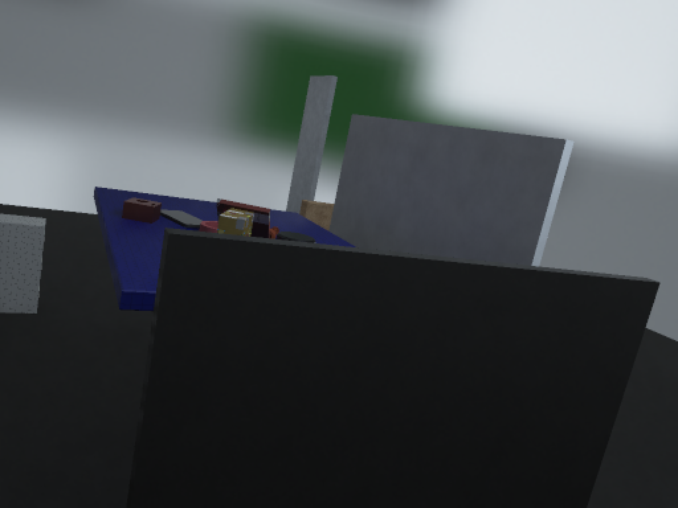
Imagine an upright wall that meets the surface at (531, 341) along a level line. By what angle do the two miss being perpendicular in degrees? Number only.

90

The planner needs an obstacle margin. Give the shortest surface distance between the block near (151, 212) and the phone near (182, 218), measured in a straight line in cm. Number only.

1.9

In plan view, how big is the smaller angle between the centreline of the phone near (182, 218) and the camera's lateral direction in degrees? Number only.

45

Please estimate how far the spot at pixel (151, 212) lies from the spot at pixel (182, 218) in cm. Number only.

9.0

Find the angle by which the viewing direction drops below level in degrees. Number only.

12

